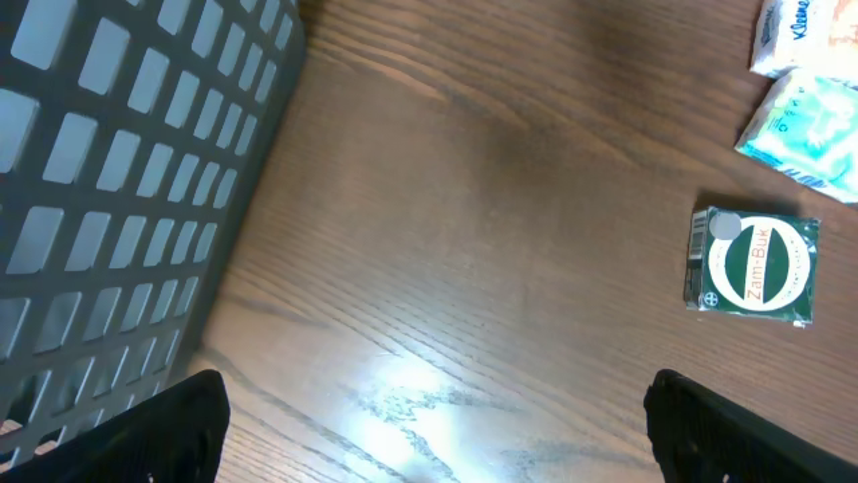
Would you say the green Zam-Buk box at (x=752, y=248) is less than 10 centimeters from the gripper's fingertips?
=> no
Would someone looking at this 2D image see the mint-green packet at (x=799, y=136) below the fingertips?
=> no
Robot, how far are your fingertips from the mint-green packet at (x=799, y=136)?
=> about 11.2 inches
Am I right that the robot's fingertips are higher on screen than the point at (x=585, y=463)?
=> yes
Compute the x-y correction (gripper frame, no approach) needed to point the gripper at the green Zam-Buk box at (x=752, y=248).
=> 7.5 inches to the right / 1.7 inches down
